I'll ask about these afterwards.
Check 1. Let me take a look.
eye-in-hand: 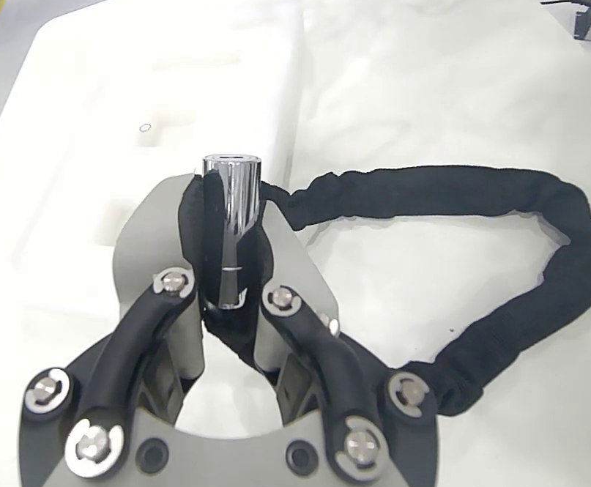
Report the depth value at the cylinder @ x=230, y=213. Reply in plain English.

I'd estimate 11 cm.

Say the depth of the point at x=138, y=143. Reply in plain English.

Depth: 27 cm.

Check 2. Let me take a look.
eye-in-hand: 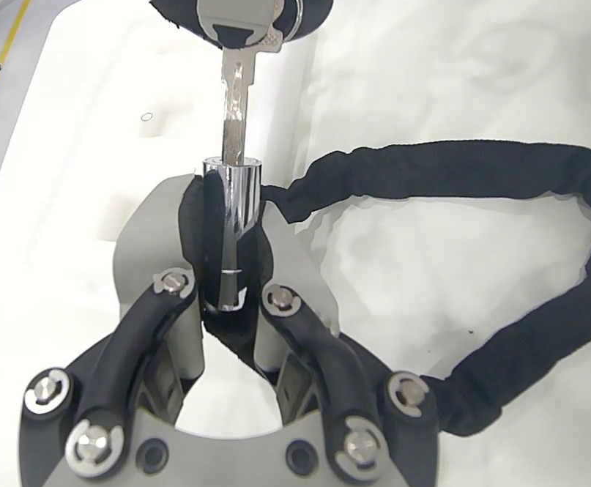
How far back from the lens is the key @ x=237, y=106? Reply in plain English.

It's about 10 cm away.

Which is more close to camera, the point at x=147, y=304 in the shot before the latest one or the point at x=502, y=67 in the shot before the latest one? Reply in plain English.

That would be the point at x=147, y=304 in the shot before the latest one.

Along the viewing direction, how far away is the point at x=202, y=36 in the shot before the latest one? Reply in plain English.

Around 32 cm.

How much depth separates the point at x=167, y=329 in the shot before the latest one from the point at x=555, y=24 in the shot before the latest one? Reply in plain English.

The point at x=555, y=24 in the shot before the latest one is 24 cm farther back.

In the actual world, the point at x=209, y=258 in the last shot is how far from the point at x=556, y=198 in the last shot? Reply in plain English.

20 cm

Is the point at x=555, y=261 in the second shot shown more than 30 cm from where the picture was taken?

no

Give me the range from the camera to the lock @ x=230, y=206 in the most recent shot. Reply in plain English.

Maybe 11 cm.

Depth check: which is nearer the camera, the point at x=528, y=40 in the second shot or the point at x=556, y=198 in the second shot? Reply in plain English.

Pretty sure it's the point at x=556, y=198 in the second shot.

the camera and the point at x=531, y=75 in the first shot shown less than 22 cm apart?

no

